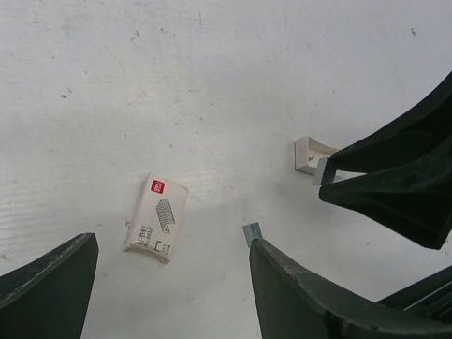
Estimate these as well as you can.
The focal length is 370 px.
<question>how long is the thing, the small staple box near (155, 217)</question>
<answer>Around 52 mm long.</answer>
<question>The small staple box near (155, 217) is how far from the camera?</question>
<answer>Around 243 mm.</answer>
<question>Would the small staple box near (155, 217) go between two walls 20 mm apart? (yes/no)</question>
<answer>no</answer>
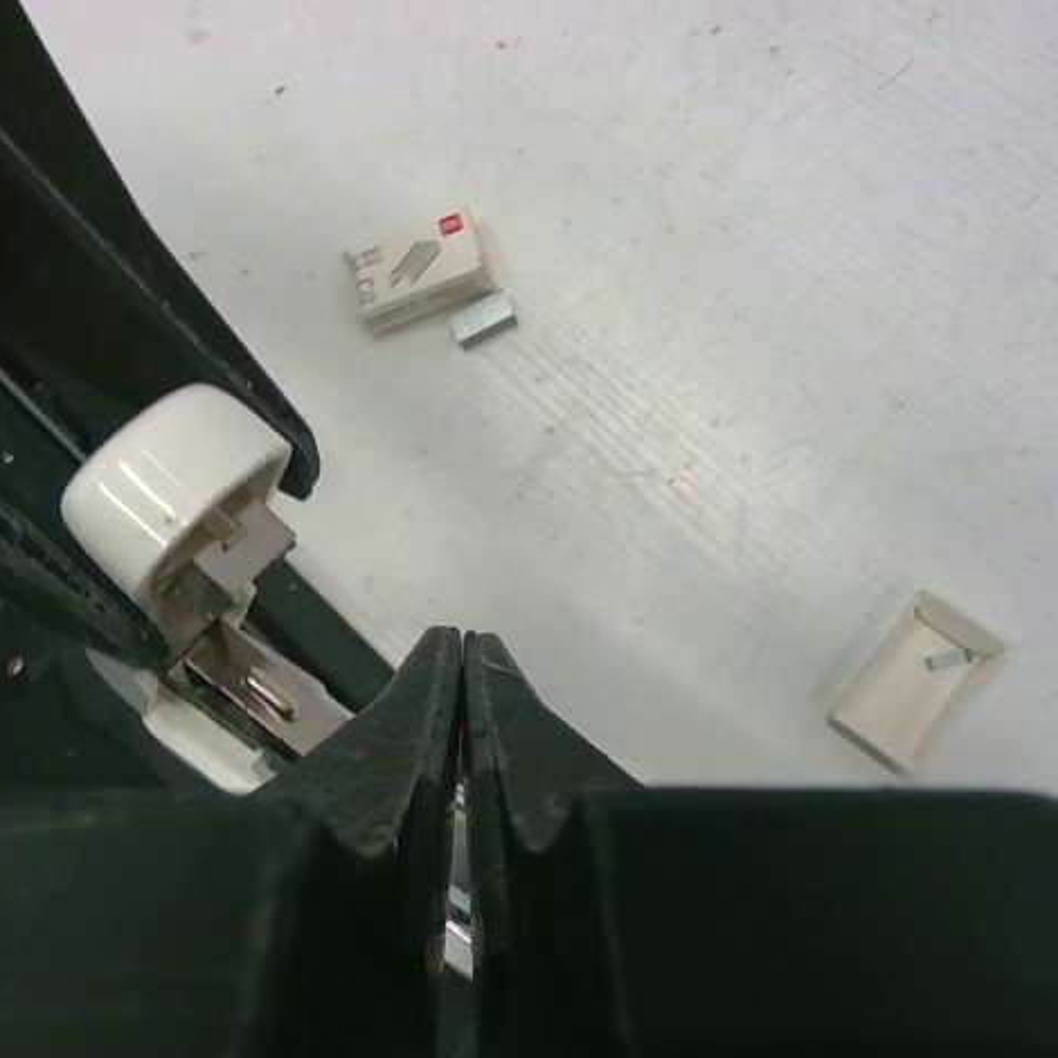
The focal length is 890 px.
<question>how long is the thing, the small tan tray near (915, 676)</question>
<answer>Around 55 mm long.</answer>
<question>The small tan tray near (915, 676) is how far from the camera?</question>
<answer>Around 293 mm.</answer>
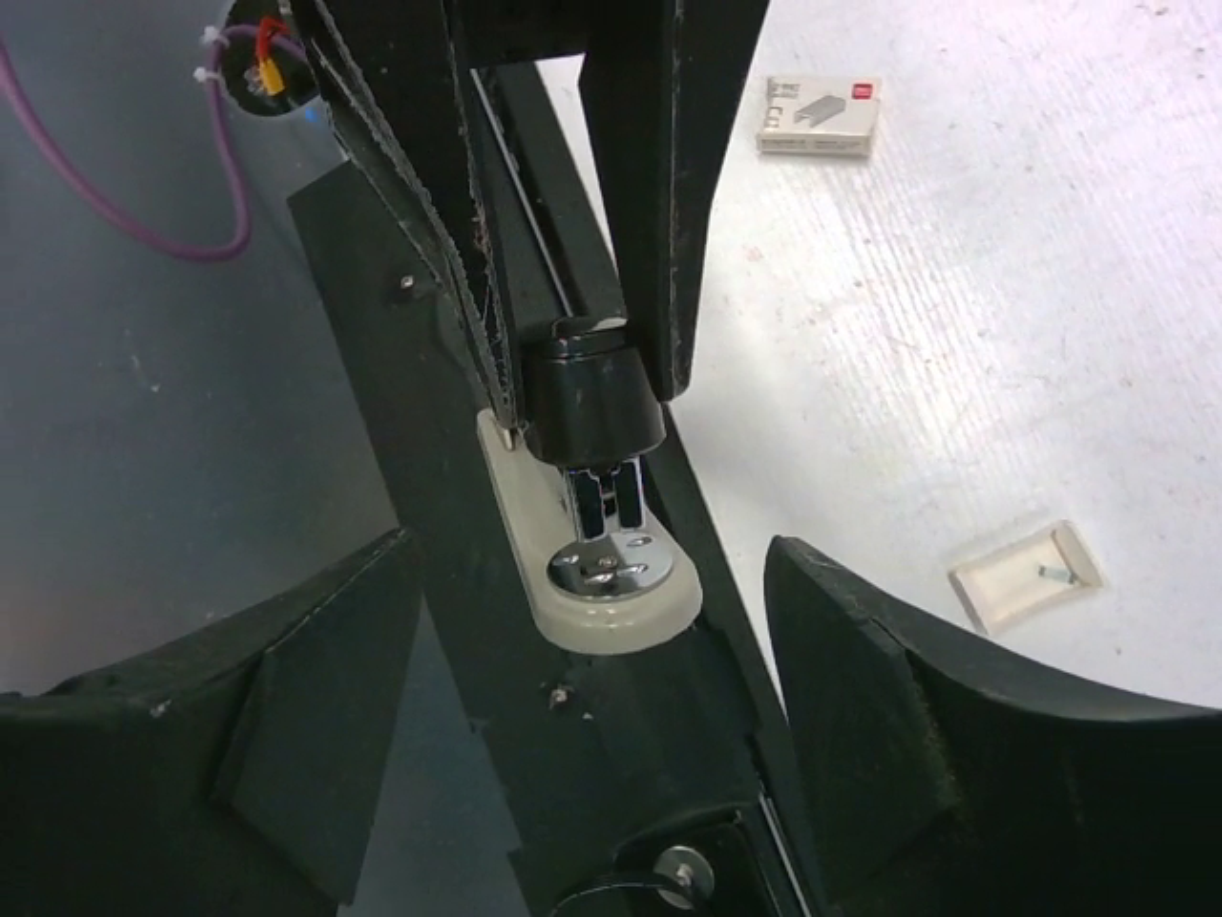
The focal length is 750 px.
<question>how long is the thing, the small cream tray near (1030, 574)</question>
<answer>Around 57 mm long.</answer>
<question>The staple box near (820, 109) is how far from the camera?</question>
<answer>Around 350 mm.</answer>
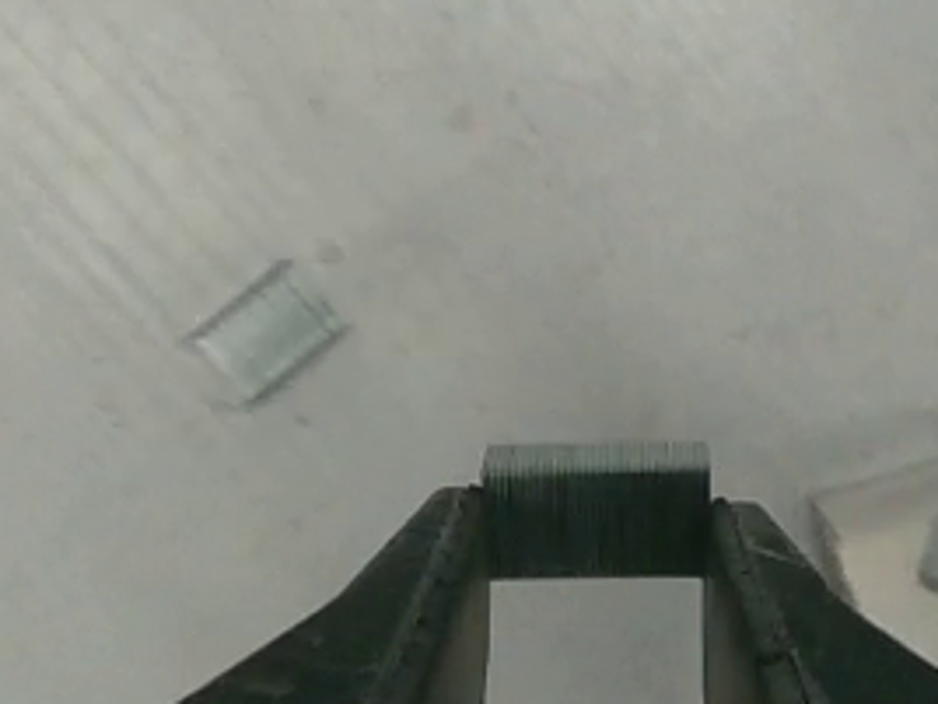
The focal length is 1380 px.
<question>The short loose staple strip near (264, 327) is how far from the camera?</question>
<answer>Around 197 mm.</answer>
